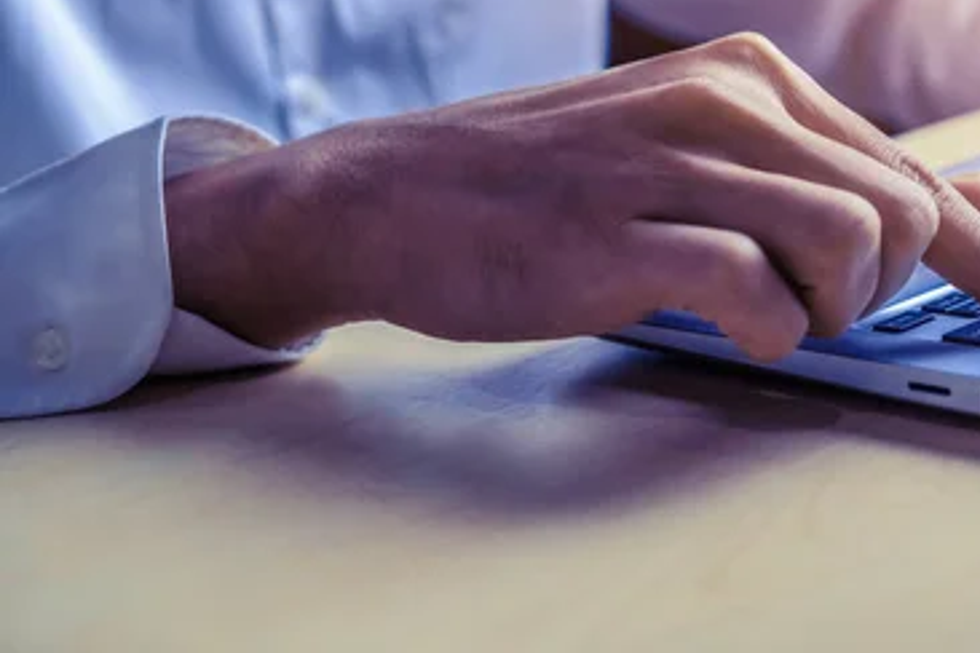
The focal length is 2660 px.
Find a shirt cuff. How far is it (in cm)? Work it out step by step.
Location: (186, 325)
Endpoints: (207, 119), (215, 370)
Span in the image = √((215 - 207)² + (370 - 119)²) = 251 px
Actual span ≈ 7.0 cm
Depth = focal length × actual span / span in the image = 2660 × 7.0 / 251 = 74.2 cm
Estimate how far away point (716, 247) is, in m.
0.68
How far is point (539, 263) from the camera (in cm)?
69.3
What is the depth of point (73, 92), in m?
0.99
